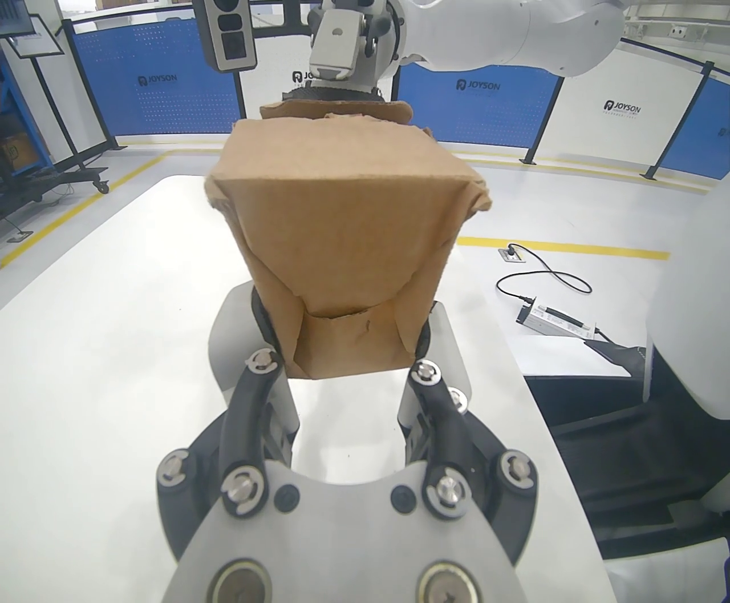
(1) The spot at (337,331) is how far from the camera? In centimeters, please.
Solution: 10.1 centimeters
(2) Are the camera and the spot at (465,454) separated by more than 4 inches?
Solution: No
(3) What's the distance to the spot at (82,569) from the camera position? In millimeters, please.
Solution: 144 millimeters
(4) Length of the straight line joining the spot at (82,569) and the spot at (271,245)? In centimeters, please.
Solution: 24.3 centimeters
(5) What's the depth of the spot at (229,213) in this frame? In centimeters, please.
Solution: 6.4 centimeters
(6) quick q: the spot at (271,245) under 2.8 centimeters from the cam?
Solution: No
